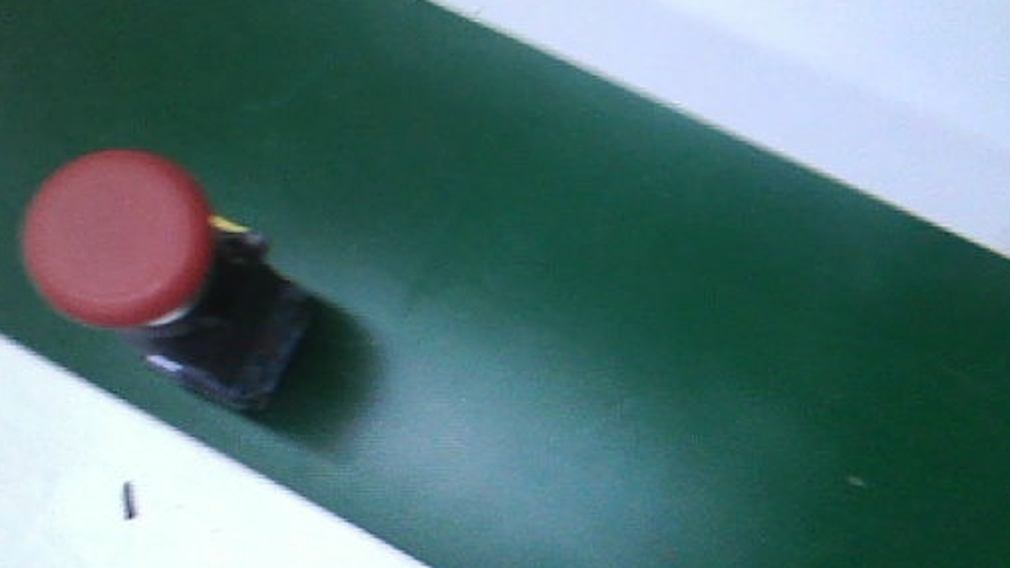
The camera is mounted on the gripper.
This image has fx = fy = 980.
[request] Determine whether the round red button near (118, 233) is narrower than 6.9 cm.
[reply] yes
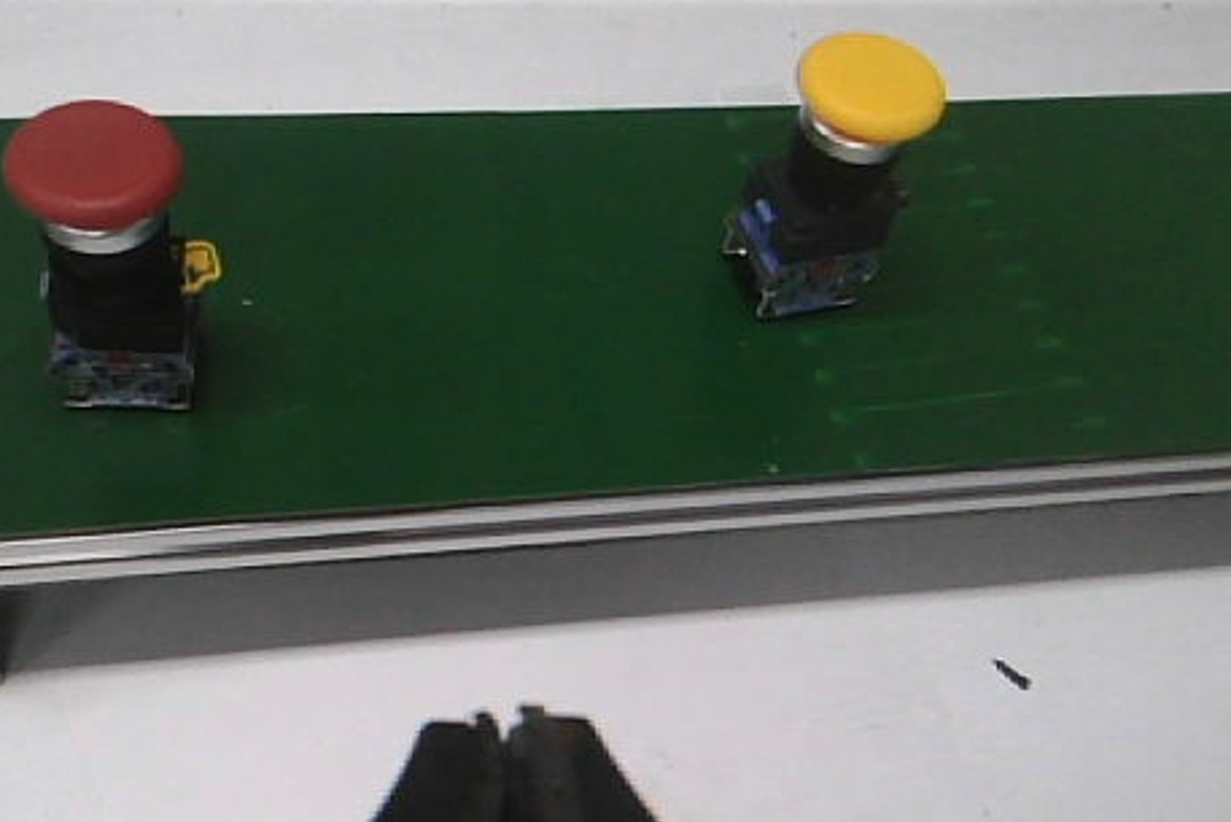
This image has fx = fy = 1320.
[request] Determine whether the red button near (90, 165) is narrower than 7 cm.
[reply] yes
